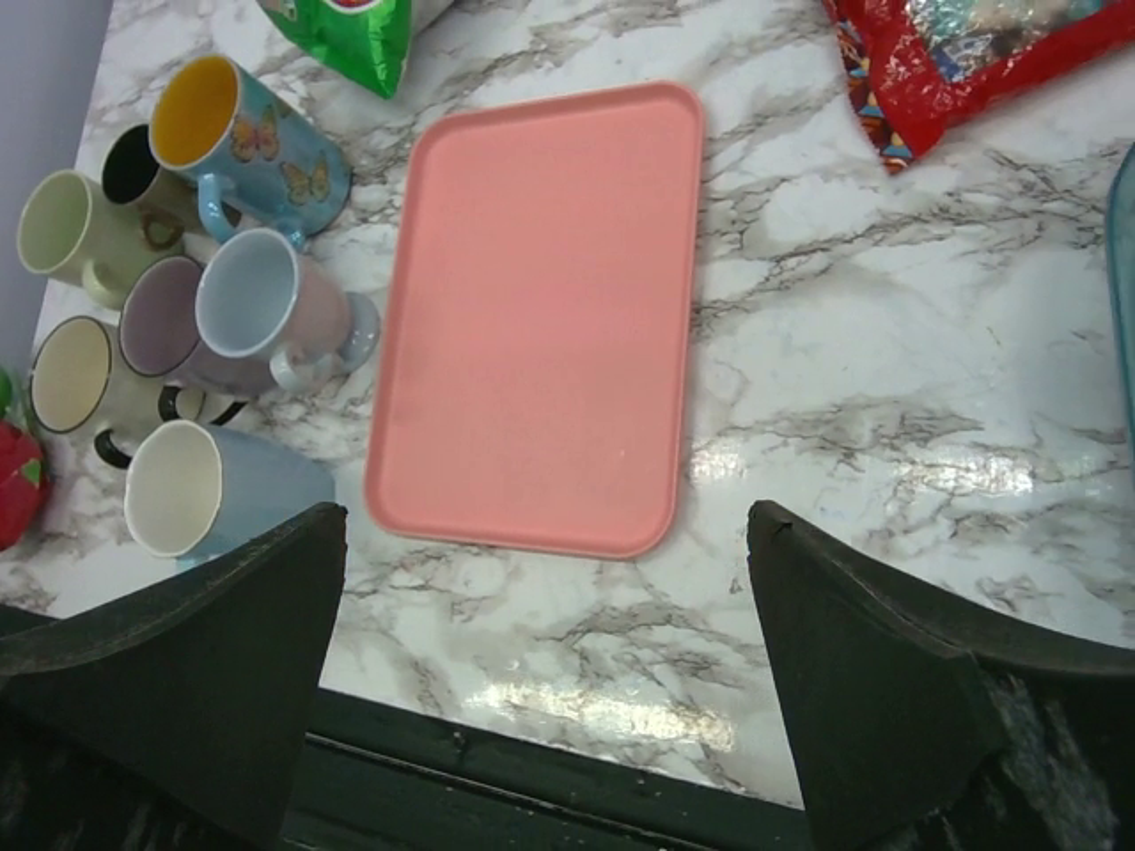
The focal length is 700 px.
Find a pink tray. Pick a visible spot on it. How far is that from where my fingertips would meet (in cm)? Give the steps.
Where the fingertips would meet: at (543, 521), depth ≈ 14.9 cm
Pink tray: at (525, 433), depth ≈ 45.2 cm
Ahead = object depth - fingertip depth = 45.2 - 14.9 = 30.3 cm
Right of the fingertips ≈ -2.4 cm
Down from the fingertips ≈ -1.7 cm
Total distance = √(ahead² + right² + down²) = √(30.3² + (-2.4)² + (-1.7)²) = 30.4 cm
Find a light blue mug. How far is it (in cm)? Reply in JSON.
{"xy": [234, 495], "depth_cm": 40.5}
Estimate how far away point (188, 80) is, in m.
0.476
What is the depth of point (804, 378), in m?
0.395
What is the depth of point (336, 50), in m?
0.492
